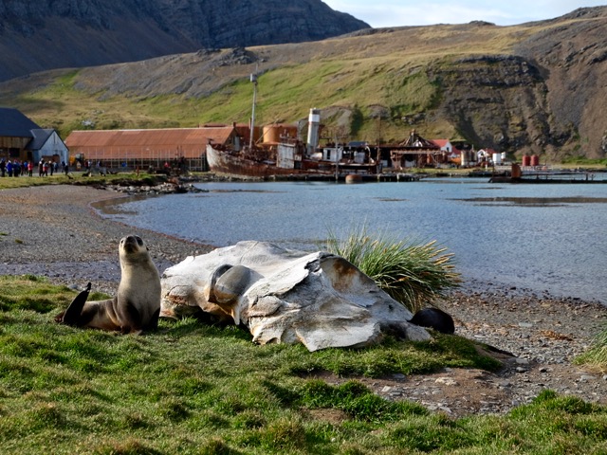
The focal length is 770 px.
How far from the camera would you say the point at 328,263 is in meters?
12.7

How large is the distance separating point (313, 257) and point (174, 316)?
9.54 ft

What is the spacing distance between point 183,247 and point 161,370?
2269 cm

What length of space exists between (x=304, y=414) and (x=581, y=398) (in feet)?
11.2

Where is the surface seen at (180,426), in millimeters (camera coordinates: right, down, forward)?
(-1227, 1985, 7715)

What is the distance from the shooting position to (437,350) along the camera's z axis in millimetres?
11414

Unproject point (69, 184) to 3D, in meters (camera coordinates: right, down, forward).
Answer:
(-22.18, -4.09, 73.25)

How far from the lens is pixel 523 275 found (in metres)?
28.3

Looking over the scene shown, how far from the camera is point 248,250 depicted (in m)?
14.0

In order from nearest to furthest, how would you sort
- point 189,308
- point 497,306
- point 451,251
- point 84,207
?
point 189,308
point 497,306
point 451,251
point 84,207

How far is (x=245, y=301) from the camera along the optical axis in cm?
1231

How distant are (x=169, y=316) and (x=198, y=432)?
21.1 feet

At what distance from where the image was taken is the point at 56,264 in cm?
2256

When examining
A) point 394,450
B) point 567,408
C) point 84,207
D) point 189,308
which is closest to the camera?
point 394,450

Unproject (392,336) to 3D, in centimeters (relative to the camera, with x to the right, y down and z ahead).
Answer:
(135, 167, 1176)

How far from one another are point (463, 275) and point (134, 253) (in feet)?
57.5

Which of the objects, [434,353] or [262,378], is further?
[434,353]

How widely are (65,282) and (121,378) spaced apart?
994 cm

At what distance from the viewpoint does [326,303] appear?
1170cm

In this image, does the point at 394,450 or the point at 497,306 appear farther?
the point at 497,306

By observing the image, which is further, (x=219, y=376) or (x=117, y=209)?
(x=117, y=209)

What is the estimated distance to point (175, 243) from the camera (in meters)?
34.5

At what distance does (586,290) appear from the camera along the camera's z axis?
2494 cm
